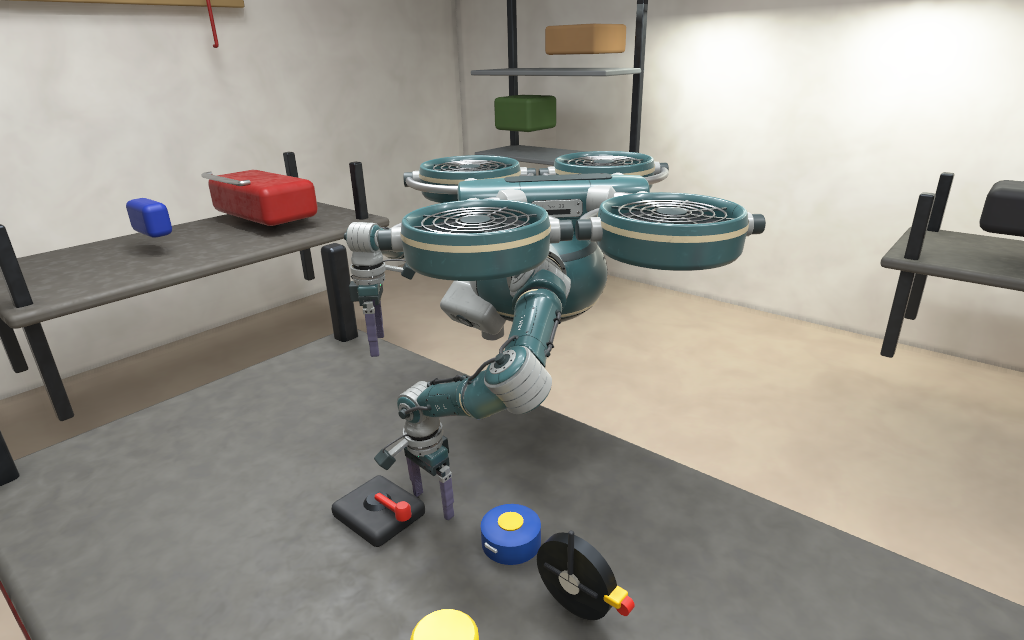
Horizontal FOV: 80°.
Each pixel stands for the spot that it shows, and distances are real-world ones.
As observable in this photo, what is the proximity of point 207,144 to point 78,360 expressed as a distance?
1421mm

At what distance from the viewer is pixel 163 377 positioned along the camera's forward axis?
333.6cm

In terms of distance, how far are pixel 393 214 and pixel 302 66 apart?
125.9 cm

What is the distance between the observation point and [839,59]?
127.60 inches

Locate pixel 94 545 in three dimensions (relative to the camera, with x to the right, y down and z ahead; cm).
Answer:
(-74.2, 40.1, 108.4)

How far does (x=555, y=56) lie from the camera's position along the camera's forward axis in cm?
434.8

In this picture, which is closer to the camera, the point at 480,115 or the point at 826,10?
the point at 826,10

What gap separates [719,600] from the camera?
3.101 ft

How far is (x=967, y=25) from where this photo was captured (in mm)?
2867

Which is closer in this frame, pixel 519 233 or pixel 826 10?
pixel 519 233

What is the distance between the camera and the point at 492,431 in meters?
1.379

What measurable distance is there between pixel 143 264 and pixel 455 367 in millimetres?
1556

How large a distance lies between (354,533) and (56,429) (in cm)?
259.8

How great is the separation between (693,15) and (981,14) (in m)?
1.425

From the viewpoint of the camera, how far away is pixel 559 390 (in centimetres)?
310.8

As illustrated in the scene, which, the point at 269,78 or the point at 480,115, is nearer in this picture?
the point at 269,78

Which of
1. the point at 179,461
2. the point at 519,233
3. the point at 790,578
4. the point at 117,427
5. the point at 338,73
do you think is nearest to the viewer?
the point at 519,233

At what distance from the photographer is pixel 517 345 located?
3.022 ft

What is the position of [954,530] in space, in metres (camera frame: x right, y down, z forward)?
(1.566, 0.745, 2.159)

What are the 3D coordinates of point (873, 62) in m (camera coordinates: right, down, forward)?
(1.866, -1.329, 3.149)

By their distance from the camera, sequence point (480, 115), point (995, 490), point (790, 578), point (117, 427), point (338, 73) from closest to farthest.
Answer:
point (790, 578), point (117, 427), point (995, 490), point (338, 73), point (480, 115)

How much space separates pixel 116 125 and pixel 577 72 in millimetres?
2488

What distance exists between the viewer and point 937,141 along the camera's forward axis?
308.3 centimetres
